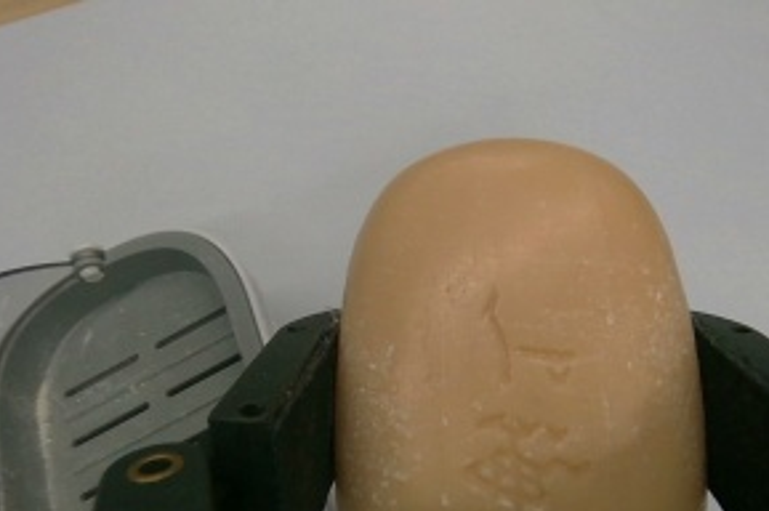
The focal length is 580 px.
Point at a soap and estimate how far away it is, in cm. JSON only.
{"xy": [522, 419], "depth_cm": 7.3}
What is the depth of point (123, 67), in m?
0.27
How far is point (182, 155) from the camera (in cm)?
24.6
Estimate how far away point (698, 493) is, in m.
0.08
